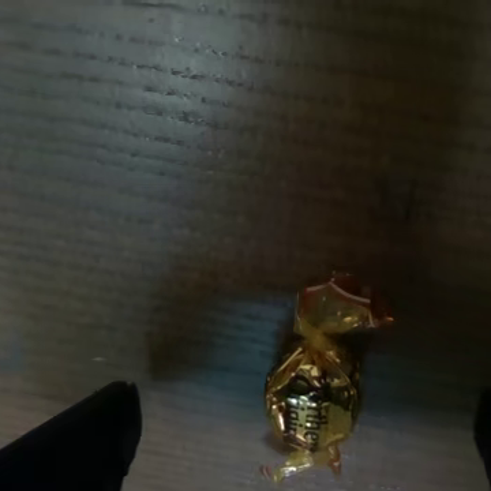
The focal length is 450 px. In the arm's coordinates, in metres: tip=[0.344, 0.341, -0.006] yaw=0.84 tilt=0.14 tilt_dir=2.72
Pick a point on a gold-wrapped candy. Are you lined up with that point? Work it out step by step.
Gold-wrapped candy: at (315, 385)
Where the gripper would land: (313, 386)
Gap right in the image ≈ 0.000 m
Gap up in the image ≈ 0.006 m
Image right, in the arm's axes = (cos(yaw), sin(yaw)) = (cos(0.84), sin(0.84)) = (0.667, 0.745)
Image up, in the arm's axes = (-sin(yaw), cos(yaw)) = (-0.745, 0.667)
Move = gap right * image right + gap up * image up = 0.000 * (0.667, 0.745) + 0.006 * (-0.745, 0.667) = (-0.004, 0.004) m
Goal = tip + move = (0.344, 0.341) + (-0.004, 0.004) = (0.340, 0.345) m
Length of the move = sqrt((-0.004)^2 + 0.004^2) = 0.006 m
Lined up (within 0.02 m)? 0.006 < 0.02, so yes
